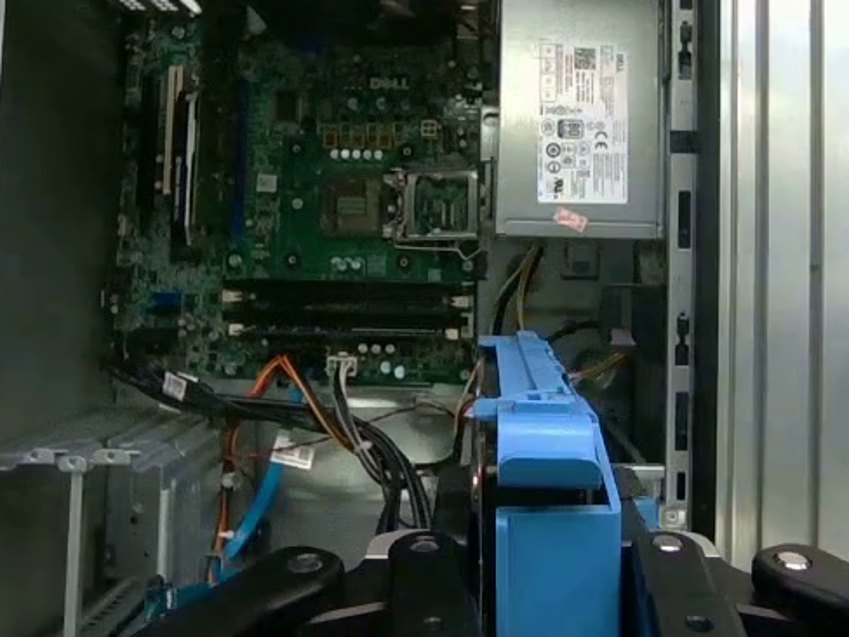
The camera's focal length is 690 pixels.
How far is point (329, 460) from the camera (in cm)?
46.1
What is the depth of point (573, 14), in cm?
33.1
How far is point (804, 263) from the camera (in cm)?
48.8
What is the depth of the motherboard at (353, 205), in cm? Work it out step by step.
Real size ≈ 24.4 cm
Edges: (120, 193), (481, 213)
Apparent size = √((481 - 120)² + (213 - 193)²) = 362 px
Depth = focal length × real size / apparent size = 690 × 24.4 / 362 = 46.5 cm
